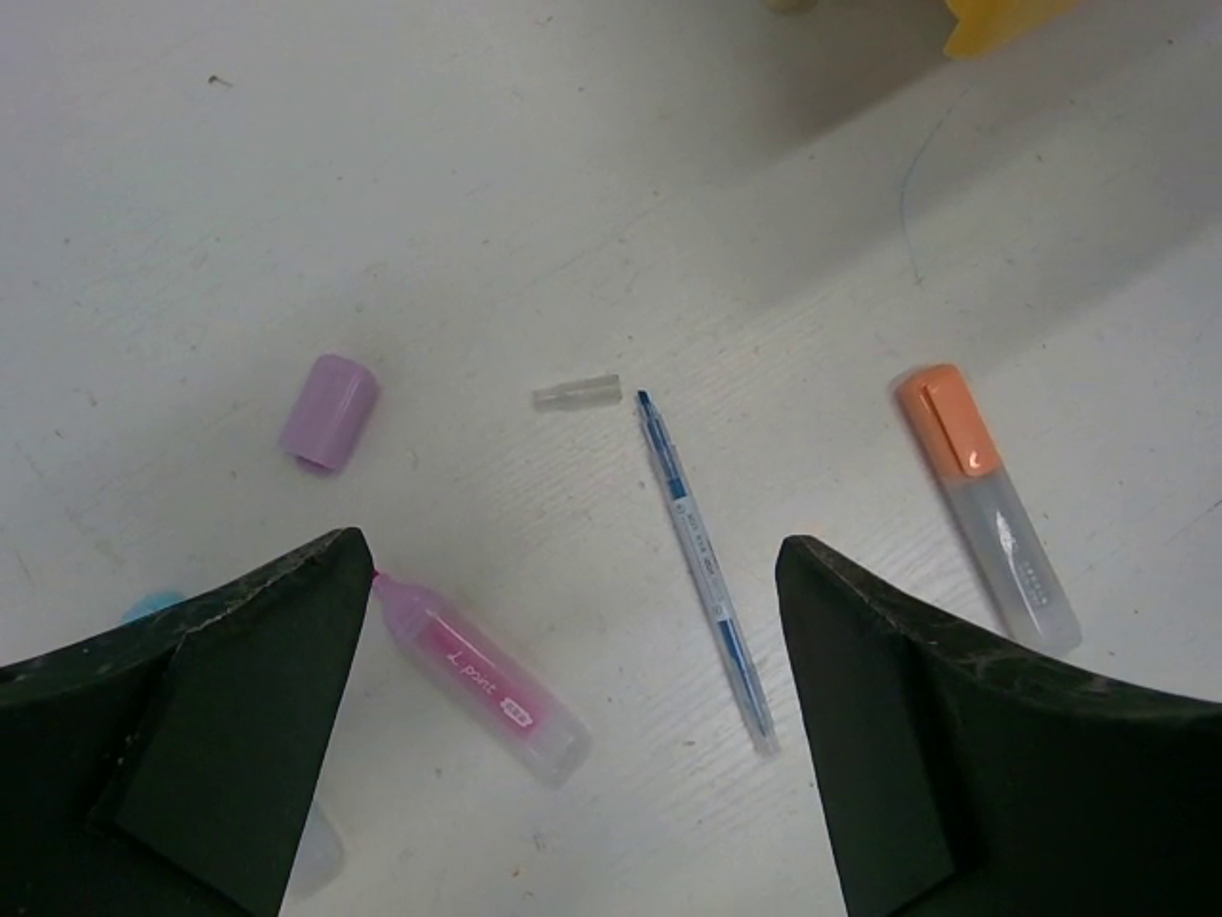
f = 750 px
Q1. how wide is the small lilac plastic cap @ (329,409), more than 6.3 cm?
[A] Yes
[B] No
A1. B

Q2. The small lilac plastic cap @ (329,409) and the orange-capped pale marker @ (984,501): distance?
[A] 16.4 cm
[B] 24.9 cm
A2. B

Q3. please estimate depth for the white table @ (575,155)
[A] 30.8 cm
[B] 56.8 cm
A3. A

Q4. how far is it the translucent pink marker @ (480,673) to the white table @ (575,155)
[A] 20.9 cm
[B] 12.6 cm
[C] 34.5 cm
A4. A

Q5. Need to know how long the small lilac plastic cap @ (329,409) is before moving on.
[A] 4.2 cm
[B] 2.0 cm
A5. A

